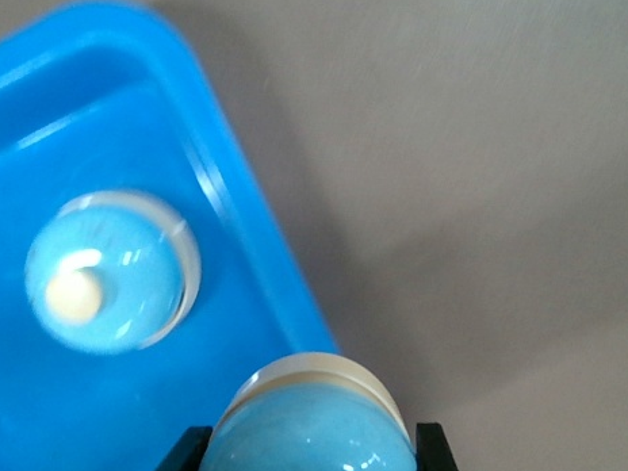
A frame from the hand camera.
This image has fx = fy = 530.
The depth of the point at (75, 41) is 0.186 m.
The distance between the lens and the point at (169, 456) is 0.137 m.
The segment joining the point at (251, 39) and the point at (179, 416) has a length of 0.165 m.
